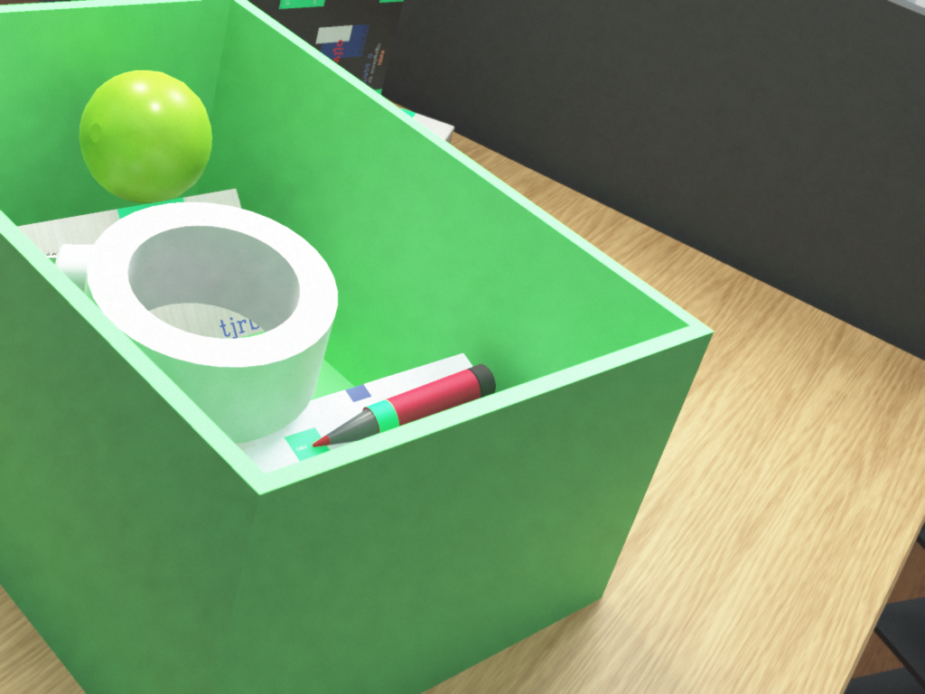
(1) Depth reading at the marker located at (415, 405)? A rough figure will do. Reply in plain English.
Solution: The marker located at (415, 405) sits about 26 inches away.
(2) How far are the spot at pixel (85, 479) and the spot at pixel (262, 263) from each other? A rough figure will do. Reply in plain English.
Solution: 6 inches or so.
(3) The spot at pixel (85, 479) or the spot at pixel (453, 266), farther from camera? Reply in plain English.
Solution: The spot at pixel (453, 266) is further away.
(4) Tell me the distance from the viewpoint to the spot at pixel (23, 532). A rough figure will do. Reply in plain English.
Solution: 24 inches or so.
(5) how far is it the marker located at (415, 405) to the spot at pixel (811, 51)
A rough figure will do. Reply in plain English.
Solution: Approximately 20 inches.
